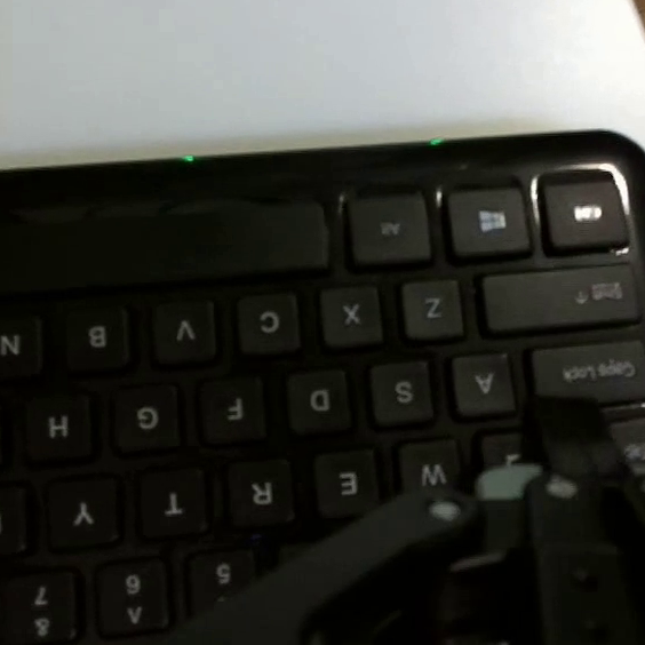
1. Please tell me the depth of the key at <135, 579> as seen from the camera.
0.179 m, roughly.
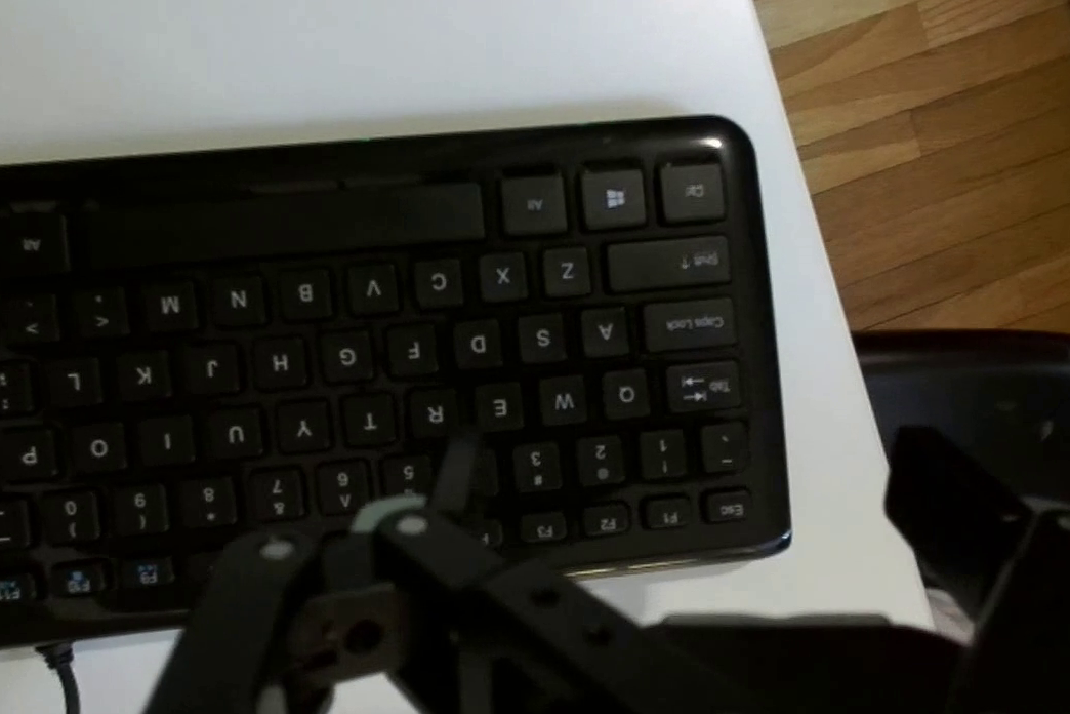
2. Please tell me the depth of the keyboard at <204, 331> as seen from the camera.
0.216 m, roughly.
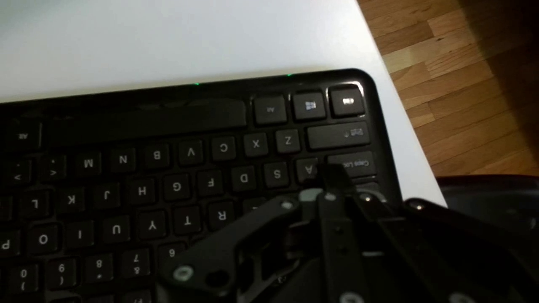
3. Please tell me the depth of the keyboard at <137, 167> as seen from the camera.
0.175 m, roughly.
